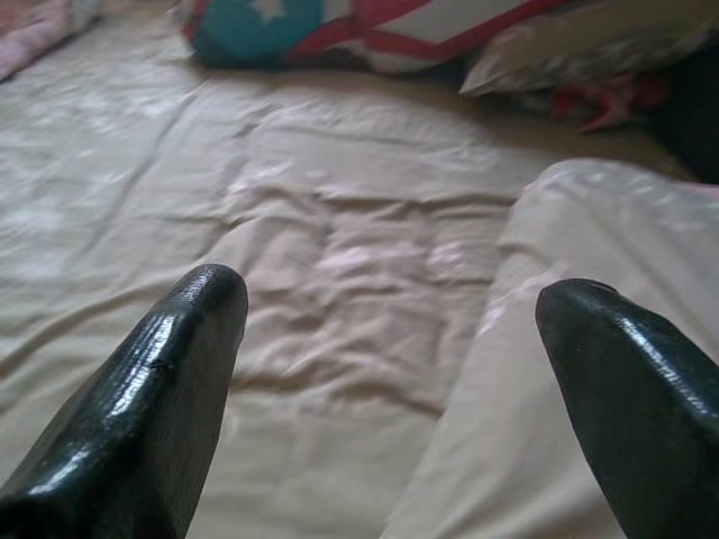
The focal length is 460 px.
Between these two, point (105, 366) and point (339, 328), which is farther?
point (339, 328)

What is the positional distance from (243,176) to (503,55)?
0.515 m

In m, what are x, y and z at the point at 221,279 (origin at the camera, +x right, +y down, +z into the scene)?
(-0.028, 0.002, 0.094)

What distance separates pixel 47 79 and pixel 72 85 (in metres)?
0.061

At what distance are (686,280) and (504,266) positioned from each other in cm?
17.0

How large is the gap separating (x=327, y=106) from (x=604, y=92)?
0.533 m

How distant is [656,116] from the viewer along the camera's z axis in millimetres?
913

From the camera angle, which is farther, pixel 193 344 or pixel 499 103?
pixel 499 103

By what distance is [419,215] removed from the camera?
66.1 centimetres

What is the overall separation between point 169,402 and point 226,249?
0.536 metres

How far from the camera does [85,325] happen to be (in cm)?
47.6

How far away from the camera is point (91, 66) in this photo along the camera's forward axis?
0.930 metres

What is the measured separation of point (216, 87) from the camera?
2.956ft

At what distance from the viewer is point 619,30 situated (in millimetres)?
795

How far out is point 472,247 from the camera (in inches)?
24.30

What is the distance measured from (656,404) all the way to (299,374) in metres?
0.406

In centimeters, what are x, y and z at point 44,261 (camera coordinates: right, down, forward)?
(-37.6, -0.9, 54.0)

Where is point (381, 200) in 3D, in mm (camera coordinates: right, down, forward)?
(34, -102, 678)

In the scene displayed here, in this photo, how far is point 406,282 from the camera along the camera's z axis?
1.841 ft

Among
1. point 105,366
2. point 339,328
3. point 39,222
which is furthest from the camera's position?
point 39,222

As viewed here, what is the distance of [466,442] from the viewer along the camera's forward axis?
31.6cm

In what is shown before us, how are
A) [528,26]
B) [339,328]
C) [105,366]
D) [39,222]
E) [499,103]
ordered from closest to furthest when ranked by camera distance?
[105,366], [339,328], [39,222], [528,26], [499,103]
